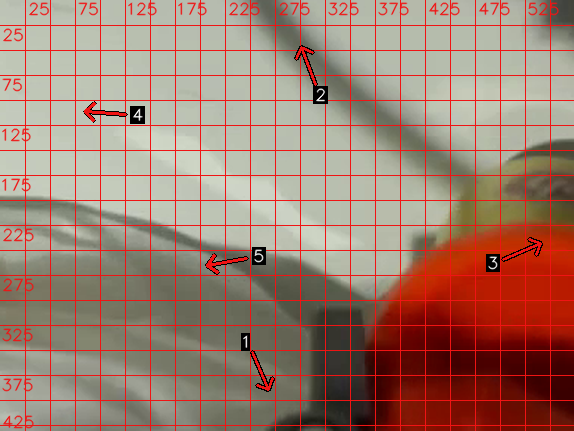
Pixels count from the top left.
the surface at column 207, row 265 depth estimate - 24.6 cm
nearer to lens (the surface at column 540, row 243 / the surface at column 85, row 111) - the surface at column 540, row 243
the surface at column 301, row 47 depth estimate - 22.2 cm
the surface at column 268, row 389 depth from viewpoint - 19.3 cm
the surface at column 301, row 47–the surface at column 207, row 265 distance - 5.5 cm
